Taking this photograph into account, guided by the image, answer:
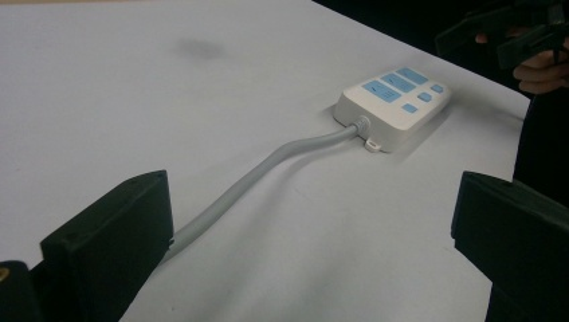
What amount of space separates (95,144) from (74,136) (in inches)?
0.66

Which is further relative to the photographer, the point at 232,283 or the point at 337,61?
the point at 337,61

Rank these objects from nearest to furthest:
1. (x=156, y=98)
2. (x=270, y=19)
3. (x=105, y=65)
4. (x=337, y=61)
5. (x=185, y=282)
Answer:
(x=185, y=282) → (x=156, y=98) → (x=105, y=65) → (x=337, y=61) → (x=270, y=19)

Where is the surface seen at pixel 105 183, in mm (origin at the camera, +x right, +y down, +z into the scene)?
(-111, 14, 179)

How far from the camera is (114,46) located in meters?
0.301

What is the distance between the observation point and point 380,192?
0.230m

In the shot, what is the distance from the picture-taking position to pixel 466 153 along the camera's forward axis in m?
0.306

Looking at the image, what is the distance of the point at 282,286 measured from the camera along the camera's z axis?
0.516 ft

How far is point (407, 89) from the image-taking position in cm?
31.7

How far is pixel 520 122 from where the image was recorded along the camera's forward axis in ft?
1.318

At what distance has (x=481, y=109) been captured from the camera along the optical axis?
1.324 ft

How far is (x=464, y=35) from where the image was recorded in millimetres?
346

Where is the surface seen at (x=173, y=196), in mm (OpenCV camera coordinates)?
(-70, 22, 184)

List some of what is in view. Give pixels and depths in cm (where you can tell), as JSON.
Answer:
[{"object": "strip", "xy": [392, 101], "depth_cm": 28.6}, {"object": "cable", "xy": [269, 167]}]

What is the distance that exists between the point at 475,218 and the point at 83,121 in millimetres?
246

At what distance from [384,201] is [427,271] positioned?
57 millimetres

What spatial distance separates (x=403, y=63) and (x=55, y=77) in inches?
17.79

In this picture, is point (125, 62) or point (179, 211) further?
point (125, 62)
